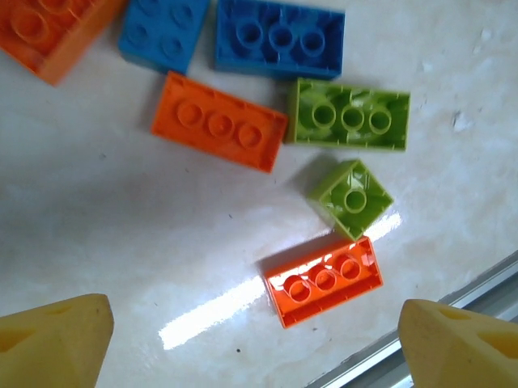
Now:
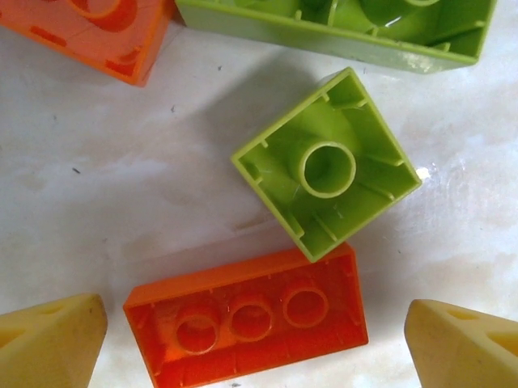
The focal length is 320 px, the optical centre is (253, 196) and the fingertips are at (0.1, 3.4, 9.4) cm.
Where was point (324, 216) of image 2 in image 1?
[355, 222]
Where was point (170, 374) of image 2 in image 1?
[288, 317]
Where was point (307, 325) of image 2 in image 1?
[353, 279]
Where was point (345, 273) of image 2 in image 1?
[366, 250]
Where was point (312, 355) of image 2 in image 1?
[357, 295]
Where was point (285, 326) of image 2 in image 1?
[341, 284]
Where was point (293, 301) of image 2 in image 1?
[344, 267]
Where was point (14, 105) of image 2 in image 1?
[202, 188]
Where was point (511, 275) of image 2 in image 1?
[445, 244]
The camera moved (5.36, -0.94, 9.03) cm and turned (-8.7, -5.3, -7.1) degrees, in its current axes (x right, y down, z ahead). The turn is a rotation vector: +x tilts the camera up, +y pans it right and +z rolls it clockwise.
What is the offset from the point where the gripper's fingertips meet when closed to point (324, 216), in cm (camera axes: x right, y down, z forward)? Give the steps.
In image 1: (355, 222)
Lens distortion: small
Without the rotation = (355, 222) rotated by (8.7, 5.3, 7.1) degrees = (387, 188)
Shift in x = 387 - 324 = 63 px
Pixels from centre = 387 - 253 = 134 px
Depth = (focal length * move right - pixels from centre * move ahead) / shift = (320 * 5.36 - 134 * 9.03) / 63 = (1715.2 - 1210.02) / 63 = 505.18 / 63 = 8.0 cm
Right of the camera = (x - centre x) * depth / focal length = (324 - 253) * 8.0 / 320 = 1.8 cm
Down from the camera = (y - centre y) * depth / focal length = (216 - 196) * 8.0 / 320 = 0.5 cm
From the fingertips = (right, down, depth) - fingertips = (1.8, 0.5, 8.0) - (0.1, 3.4, 9.4) = (1.7, -2.9, -1.4) cm
Is that point where the fingertips would close? no
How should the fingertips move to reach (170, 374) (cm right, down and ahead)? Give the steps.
In image 1: (288, 317)
Lens distortion: small
Without the rotation = (288, 317) rotated by (8.7, 5.3, 7.1) degrees = (304, 270)
Shift in x = 304 - 170 = 134 px
Pixels from centre = 304 - 253 = 51 px
Depth = (focal length * move right - pixels from centre * move ahead) / shift = (320 * 5.36 - 51 * 9.03) / 134 = (1715.2 - 460.53) / 134 = 1254.67 / 134 = 9.4 cm
Right of the camera = (x - centre x) * depth / focal length = (170 - 253) * 9.4 / 320 = -2.4 cm
Down from the camera = (y - centre y) * depth / focal length = (374 - 196) * 9.4 / 320 = 5.2 cm
From the fingertips = (right, down, depth) - fingertips = (-2.4, 5.2, 9.4) - (0.1, 3.4, 9.4) = (-2.5, 1.8, 0.0) cm
Is that point where the fingertips would close? maybe
